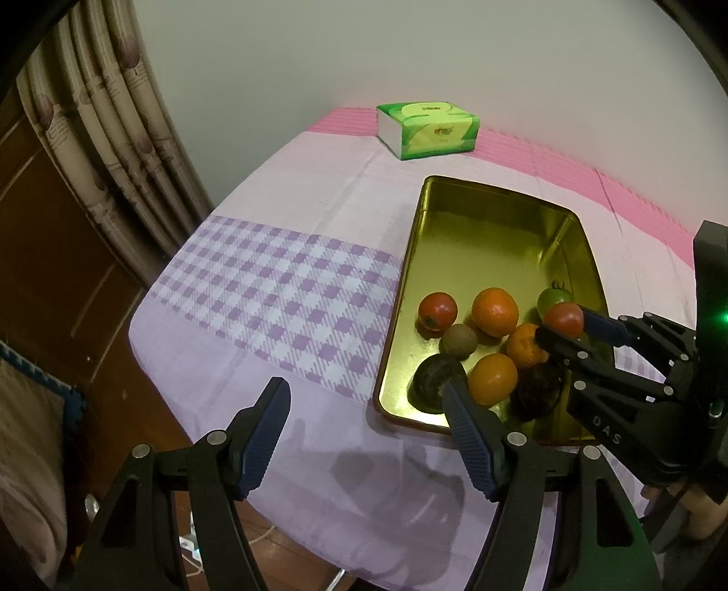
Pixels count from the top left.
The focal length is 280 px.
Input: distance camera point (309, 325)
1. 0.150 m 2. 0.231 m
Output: 2
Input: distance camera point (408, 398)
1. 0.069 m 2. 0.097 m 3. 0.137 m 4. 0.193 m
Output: 4
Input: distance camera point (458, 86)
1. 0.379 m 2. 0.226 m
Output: 1
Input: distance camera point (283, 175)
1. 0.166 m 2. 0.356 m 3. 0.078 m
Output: 2
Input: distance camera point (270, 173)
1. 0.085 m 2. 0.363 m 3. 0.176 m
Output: 2
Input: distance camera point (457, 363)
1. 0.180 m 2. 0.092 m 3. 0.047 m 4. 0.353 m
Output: 1
